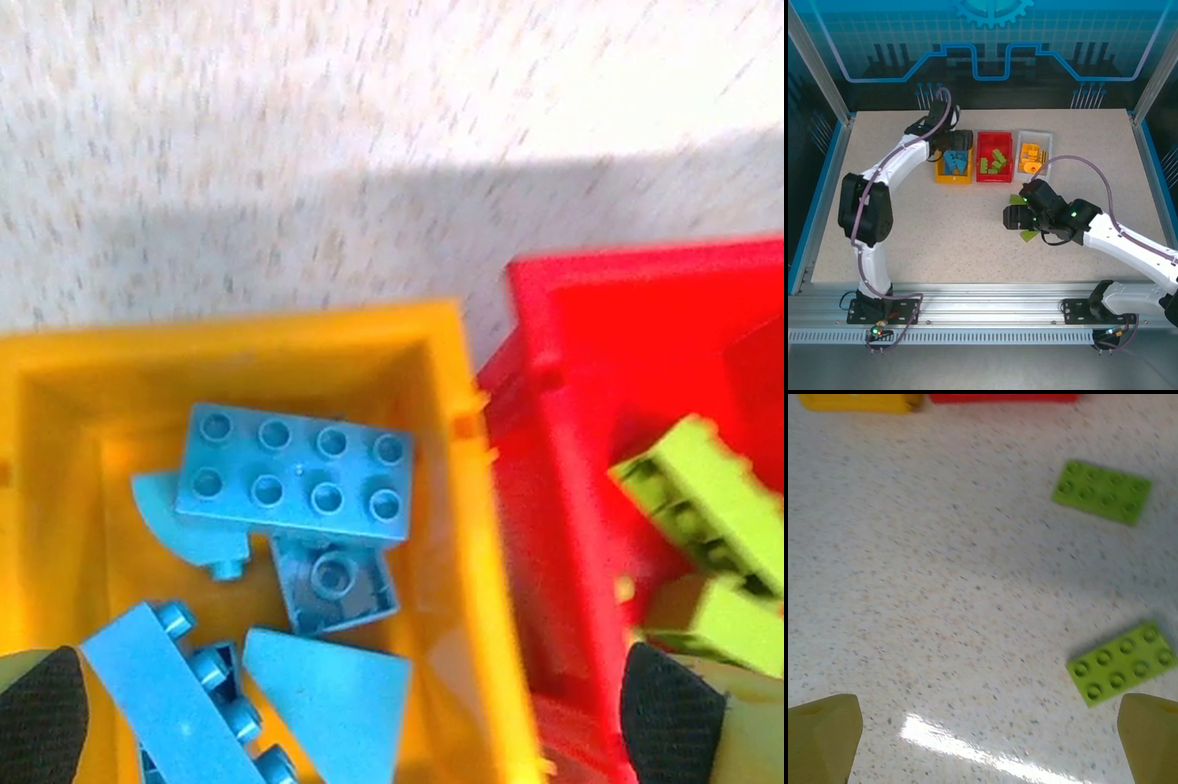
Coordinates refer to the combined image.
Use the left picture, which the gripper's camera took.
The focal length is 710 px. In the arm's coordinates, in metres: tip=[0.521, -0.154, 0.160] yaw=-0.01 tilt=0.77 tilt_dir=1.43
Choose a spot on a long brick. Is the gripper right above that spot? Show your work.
Long brick: pixel (191, 732)
Spot straight below the gripper: (306, 661)
Offset right in the picture ≈ -0.029 m
Offset up in the picture ≈ -0.015 m
Picture right, in the arm's axes = (cos(yaw), sin(yaw)) = (cos(-0.01), sin(-0.01)) = (1.000, -0.010)
Picture up, in the arm's axes = (-sin(yaw), cos(yaw)) = (0.010, 1.000)
Move = offset right * picture right + offset up * picture up = -0.029 * (1.000, -0.010) + (-0.015) * (0.010, 1.000) = (-0.029, -0.015) m
New position = tip + move = (0.521, -0.154) + (-0.029, -0.015) = (0.492, -0.169) m
Distance to move = sqrt((-0.029)^2 + (-0.015)^2) = 0.033 m
Lined up (within 0.02 m)? 0.033 >= 0.02, so no
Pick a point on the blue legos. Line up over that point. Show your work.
Blue legos: pixel (297, 472)
Spot straight below the gripper: (306, 661)
Offset right in the picture ≈ -0.004 m
Offset up in the picture ≈ 0.050 m
Picture right, in the arm's axes = (cos(yaw), sin(yaw)) = (cos(-0.01), sin(-0.01)) = (1.000, -0.010)
Picture up, in the arm's axes = (-sin(yaw), cos(yaw)) = (0.010, 1.000)
Move = offset right * picture right + offset up * picture up = -0.004 * (1.000, -0.010) + 0.050 * (0.010, 1.000) = (-0.004, 0.050) m
New position = tip + move = (0.521, -0.154) + (-0.004, 0.050) = (0.517, -0.104) m
Distance to move = sqrt((-0.004)^2 + 0.050^2) = 0.050 m
Already lined up (within 0.02 m)? 0.050 >= 0.02, so no
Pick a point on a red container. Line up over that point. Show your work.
Red container: pixel (710, 286)
Spot straight below the gripper: (306, 661)
Offset right in the picture ≈ 0.113 m
Offset up in the picture ≈ 0.105 m
Picture right, in the arm's axes = (cos(yaw), sin(yaw)) = (cos(-0.01), sin(-0.01)) = (1.000, -0.010)
Picture up, in the arm's axes = (-sin(yaw), cos(yaw)) = (0.010, 1.000)
Move = offset right * picture right + offset up * picture up = 0.113 * (1.000, -0.010) + 0.105 * (0.010, 1.000) = (0.114, 0.104) m
New position = tip + move = (0.521, -0.154) + (0.114, 0.104) = (0.635, -0.050) m
Distance to move = sqrt(0.114^2 + 0.104^2) = 0.154 m
Already lined up (within 0.02 m)? 0.154 >= 0.02, so no
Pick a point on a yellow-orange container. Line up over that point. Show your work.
Yellow-orange container: pixel (218, 341)
Spot straight below the gripper: (306, 661)
Offset right in the picture ≈ -0.026 m
Offset up in the picture ≈ 0.077 m
Picture right, in the arm's axes = (cos(yaw), sin(yaw)) = (cos(-0.01), sin(-0.01)) = (1.000, -0.010)
Picture up, in the arm's axes = (-sin(yaw), cos(yaw)) = (0.010, 1.000)
Move = offset right * picture right + offset up * picture up = -0.026 * (1.000, -0.010) + 0.077 * (0.010, 1.000) = (-0.025, 0.077) m
New position = tip + move = (0.521, -0.154) + (-0.025, 0.077) = (0.496, -0.077) m
Distance to move = sqrt((-0.025)^2 + 0.077^2) = 0.081 m
Already lined up (within 0.02 m)? 0.081 >= 0.02, so no
